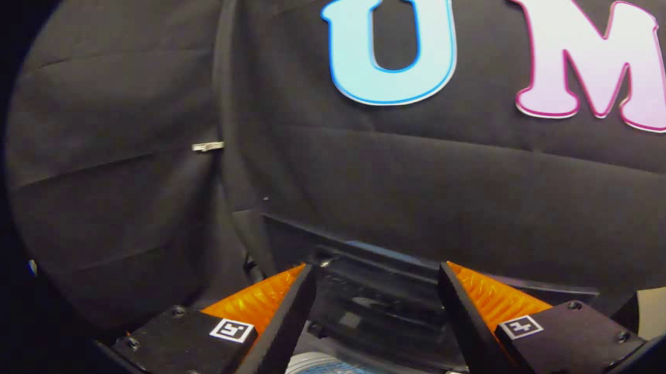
1. Given 1000 millimetres, is the black cloth booth wall @ (418, 186) nearer the camera than that?
Yes
2. Estimate depth: the spot at (434, 255).
532 millimetres
3. Which is more close to camera, the spot at (325, 124) or the spot at (558, 179)?
The spot at (558, 179)
